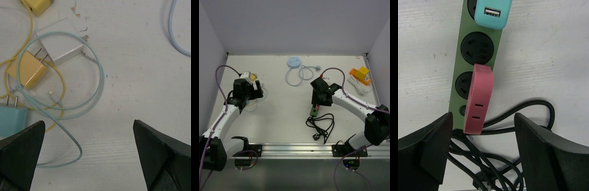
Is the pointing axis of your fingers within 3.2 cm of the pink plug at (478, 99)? Yes
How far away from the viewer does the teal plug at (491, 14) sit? Estimated at 12.9 cm.
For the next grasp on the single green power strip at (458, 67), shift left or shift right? Left.
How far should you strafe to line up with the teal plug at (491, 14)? Roughly 0.7 cm to the right.
